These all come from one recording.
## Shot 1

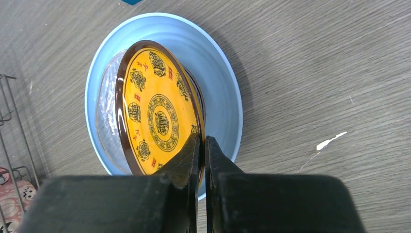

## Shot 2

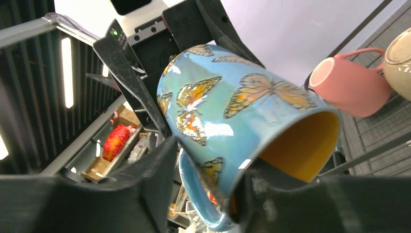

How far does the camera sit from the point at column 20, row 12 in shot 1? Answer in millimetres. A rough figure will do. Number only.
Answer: 340
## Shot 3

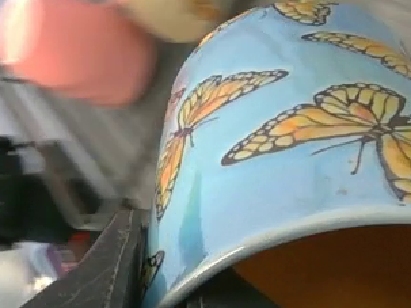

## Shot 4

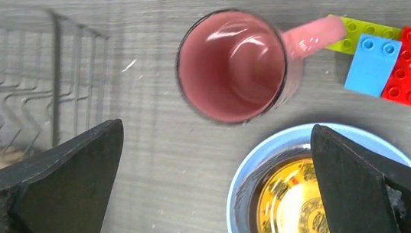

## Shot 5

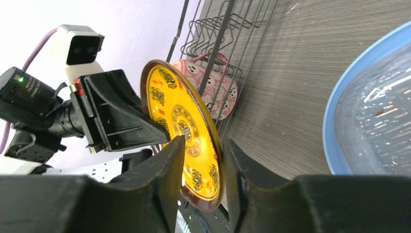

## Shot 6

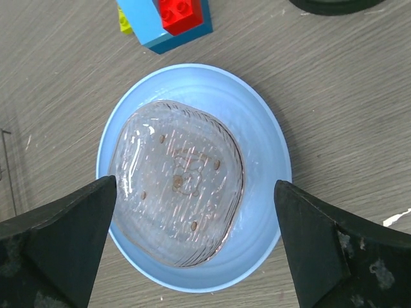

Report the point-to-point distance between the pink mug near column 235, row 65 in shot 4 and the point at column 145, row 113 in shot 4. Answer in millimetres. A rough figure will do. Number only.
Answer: 136
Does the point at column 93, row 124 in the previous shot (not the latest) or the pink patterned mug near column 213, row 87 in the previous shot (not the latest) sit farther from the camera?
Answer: pink patterned mug near column 213, row 87 in the previous shot (not the latest)
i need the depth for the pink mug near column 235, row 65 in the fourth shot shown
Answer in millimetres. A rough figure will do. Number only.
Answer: 347
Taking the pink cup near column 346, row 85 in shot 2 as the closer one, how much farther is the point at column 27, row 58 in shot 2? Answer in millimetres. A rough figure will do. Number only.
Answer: 1972
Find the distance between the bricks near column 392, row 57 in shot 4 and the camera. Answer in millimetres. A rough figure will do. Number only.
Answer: 255
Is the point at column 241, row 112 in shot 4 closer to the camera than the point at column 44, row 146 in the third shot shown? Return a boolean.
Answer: true
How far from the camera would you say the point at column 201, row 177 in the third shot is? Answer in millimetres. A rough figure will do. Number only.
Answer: 108
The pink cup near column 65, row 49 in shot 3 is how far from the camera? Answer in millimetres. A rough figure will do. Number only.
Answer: 440
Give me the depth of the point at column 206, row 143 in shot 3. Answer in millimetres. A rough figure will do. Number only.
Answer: 116
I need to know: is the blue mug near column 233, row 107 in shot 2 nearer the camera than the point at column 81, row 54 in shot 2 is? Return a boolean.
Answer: true
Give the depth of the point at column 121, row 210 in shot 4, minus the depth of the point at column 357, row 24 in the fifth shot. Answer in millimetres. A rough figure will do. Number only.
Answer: 190
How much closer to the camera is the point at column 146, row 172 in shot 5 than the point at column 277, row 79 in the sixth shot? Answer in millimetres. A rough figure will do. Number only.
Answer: 151
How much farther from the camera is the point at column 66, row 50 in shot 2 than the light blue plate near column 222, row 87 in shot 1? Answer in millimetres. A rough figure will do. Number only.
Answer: 2428
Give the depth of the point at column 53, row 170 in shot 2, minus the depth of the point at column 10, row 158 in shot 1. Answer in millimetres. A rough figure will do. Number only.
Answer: 2999
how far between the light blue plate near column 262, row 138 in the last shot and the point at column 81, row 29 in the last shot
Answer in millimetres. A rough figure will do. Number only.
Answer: 277
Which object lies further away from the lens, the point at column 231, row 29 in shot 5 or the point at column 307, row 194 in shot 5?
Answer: point at column 231, row 29 in shot 5
